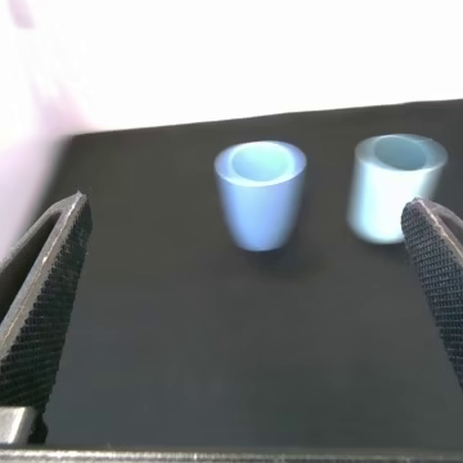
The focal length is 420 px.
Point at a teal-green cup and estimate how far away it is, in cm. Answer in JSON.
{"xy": [396, 187], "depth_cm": 39.6}
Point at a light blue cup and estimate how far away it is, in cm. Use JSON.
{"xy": [261, 193], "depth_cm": 40.0}
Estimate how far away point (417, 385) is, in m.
0.34
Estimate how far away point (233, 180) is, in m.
0.41
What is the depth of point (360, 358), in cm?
35.9
